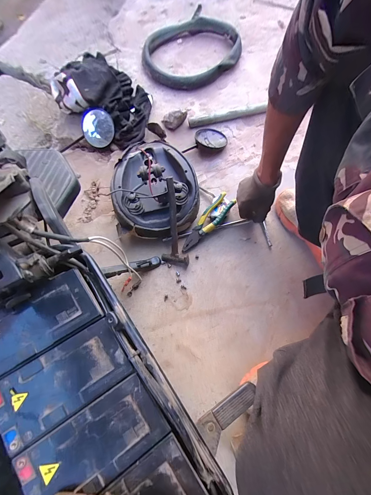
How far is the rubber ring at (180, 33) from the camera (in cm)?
78.0
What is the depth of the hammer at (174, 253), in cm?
57.2
